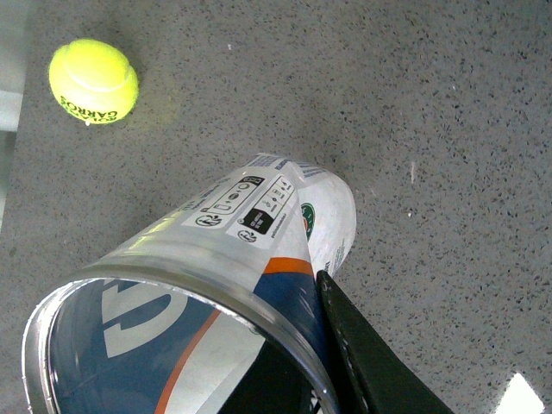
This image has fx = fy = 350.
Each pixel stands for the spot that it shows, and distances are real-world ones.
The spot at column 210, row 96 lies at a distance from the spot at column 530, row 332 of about 309 mm.
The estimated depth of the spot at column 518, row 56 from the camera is 228 mm.
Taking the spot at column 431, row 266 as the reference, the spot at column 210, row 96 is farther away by 50 mm.
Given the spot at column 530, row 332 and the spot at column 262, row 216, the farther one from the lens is the spot at column 530, row 332.
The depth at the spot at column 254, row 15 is 285 mm.
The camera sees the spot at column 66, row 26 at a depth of 352 mm.
